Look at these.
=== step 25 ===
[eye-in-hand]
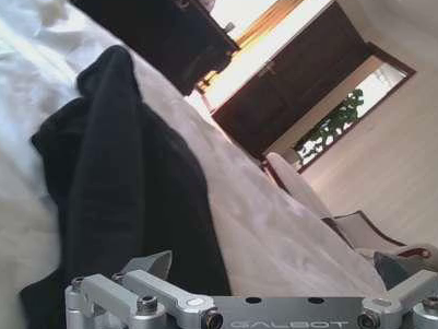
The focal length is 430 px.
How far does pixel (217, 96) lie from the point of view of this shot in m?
approximately 5.11 m
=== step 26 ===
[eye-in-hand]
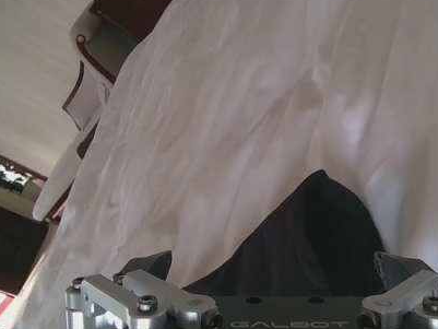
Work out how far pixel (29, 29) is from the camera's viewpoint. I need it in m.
approximately 3.68 m
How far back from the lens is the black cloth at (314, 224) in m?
approximately 0.29 m
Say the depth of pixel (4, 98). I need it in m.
approximately 4.10 m
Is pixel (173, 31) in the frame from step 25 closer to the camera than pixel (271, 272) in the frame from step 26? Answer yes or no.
no
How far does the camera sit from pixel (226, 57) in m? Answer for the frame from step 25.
approximately 3.64 m
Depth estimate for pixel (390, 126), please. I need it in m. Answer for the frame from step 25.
approximately 4.41 m
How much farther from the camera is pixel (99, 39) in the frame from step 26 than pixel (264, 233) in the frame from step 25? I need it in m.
2.46 m
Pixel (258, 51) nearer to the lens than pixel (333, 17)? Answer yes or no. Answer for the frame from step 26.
no
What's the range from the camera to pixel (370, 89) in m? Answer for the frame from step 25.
approximately 5.02 m
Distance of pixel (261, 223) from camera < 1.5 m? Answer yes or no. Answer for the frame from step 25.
yes
